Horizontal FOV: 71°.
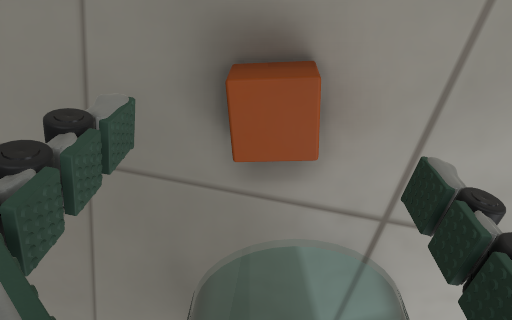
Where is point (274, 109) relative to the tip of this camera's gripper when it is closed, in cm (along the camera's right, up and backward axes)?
(0.2, 2.3, -4.4)

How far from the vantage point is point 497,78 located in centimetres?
21.3

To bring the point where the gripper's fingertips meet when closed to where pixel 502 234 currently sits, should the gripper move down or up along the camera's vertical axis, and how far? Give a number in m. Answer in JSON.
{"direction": "down", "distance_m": 0.026}

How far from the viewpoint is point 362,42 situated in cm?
20.6

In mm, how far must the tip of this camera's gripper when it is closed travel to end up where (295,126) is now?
52

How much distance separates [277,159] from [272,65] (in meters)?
0.05

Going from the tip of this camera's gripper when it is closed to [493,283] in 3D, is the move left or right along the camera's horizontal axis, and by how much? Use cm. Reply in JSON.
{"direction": "right", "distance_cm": 5.6}

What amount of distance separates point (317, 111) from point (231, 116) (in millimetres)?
47

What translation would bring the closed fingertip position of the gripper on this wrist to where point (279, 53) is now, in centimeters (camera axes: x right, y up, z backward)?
(0.6, 5.9, -6.2)

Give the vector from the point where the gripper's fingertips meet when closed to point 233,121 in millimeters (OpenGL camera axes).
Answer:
(-20, 17, -48)

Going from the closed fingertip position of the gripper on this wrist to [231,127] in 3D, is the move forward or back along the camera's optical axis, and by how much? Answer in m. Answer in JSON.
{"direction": "forward", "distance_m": 0.051}

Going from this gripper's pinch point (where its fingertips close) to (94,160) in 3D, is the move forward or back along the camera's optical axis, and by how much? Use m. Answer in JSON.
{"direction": "back", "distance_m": 0.036}

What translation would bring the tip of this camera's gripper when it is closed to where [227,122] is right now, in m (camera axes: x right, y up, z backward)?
(-0.027, 0.021, -0.086)

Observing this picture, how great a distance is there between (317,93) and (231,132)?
5.2cm

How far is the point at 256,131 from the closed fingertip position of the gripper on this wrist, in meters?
0.05

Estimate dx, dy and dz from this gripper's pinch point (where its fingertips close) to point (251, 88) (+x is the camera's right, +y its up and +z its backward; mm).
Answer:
(-10, 33, -39)

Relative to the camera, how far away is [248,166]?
0.25 m

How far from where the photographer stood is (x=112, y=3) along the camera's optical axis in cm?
20.3

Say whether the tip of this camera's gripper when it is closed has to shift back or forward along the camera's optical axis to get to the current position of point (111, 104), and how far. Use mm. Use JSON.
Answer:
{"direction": "back", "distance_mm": 20}

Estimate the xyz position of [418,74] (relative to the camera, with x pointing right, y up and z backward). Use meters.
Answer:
(0.097, 0.051, -0.214)
